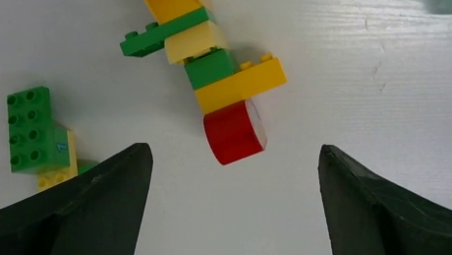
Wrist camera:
Question: Assuming grippers parked at each side edge of the image and the closer one picks things up, will the left gripper pick up the green brick @ (39,145)?
Answer: yes

Question: If the camera had to dodge the green brick @ (39,145), which way should it dodge, right or left?
Answer: right

